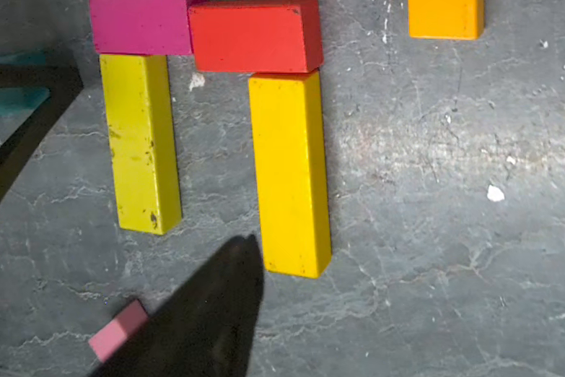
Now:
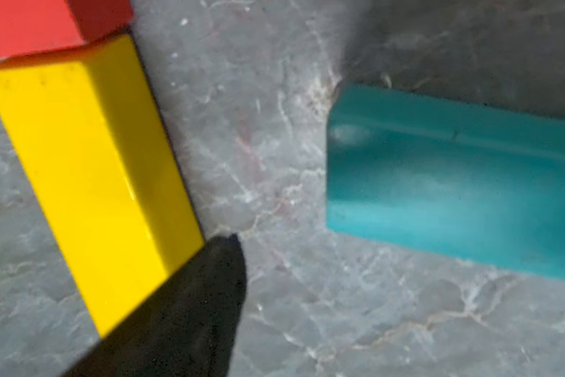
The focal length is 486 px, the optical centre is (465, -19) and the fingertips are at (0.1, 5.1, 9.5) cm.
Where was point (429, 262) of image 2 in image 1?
[454, 230]
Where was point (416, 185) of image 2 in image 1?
[455, 183]
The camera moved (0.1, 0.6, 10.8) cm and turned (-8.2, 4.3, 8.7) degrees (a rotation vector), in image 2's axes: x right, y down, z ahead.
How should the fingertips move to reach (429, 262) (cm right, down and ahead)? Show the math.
Same point in image 1: (454, 230)
Lens distortion: small, but non-square pixels can throw off triangulation
Depth ≈ 12.8 cm
Right of the camera ≈ -0.9 cm
Down from the camera ≈ 6.9 cm
From the fingertips = (right, down, depth) − fingertips = (-0.9, 6.9, 12.8) − (0.1, 5.1, 9.5) = (-1.0, 1.8, 3.3) cm
Would closing now pinch that exact spot? no
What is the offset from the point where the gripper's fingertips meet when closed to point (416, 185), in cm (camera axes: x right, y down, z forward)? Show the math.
Same point in image 1: (455, 183)
Lens distortion: small, but non-square pixels can throw off triangulation
Depth ≈ 10.3 cm
Right of the camera ≈ -1.0 cm
Down from the camera ≈ 4.0 cm
From the fingertips = (right, down, depth) − fingertips = (-1.0, 4.0, 10.3) − (0.1, 5.1, 9.5) = (-1.1, -1.1, 0.8) cm
Would closing now pinch that exact spot? maybe
